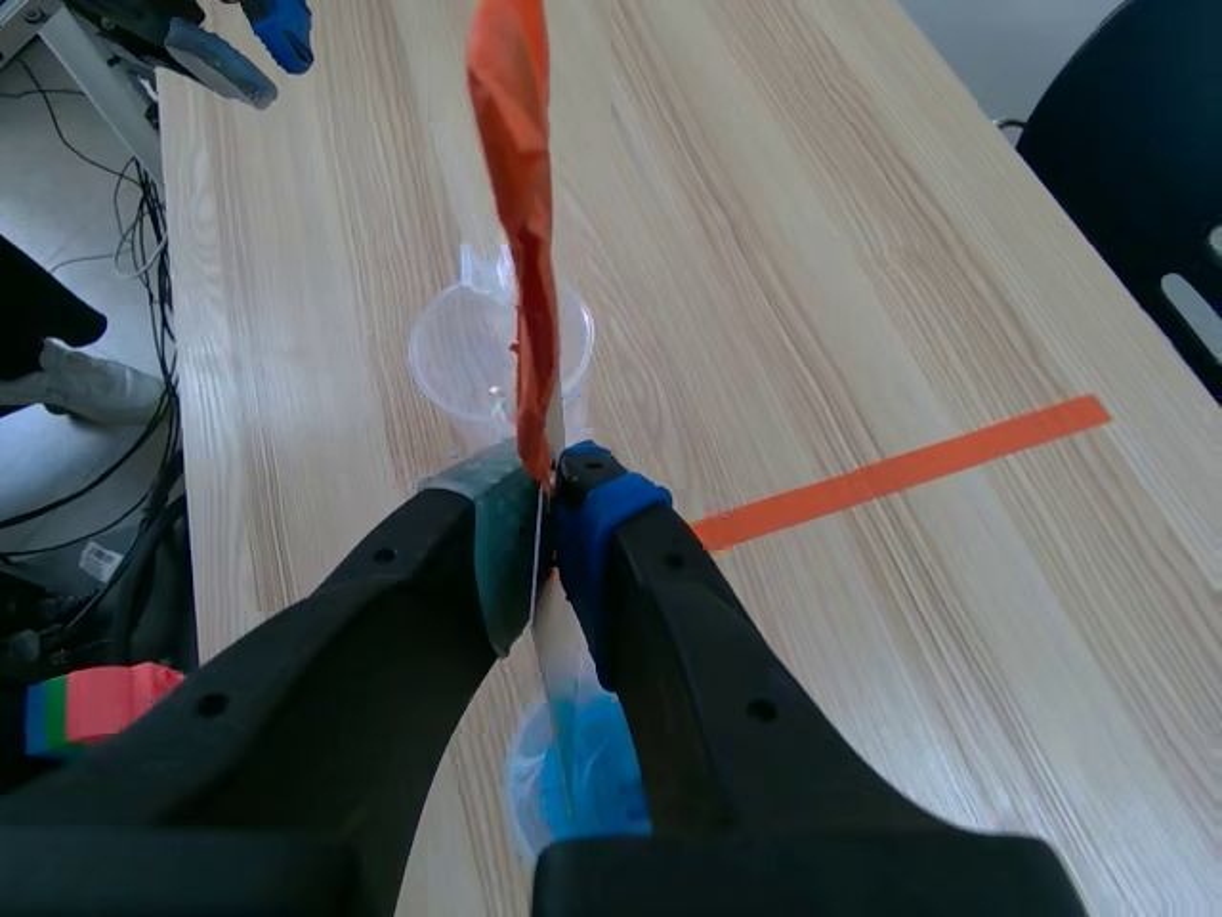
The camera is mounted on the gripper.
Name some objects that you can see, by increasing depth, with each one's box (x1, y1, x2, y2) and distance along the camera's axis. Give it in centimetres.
red green blue block: [25, 663, 183, 757]; 34.9 cm
orange tape strip: [693, 395, 1109, 552]; 42.8 cm
clear plastic cup: [407, 245, 594, 451]; 48.7 cm
black chair: [1018, 0, 1222, 399]; 57.7 cm

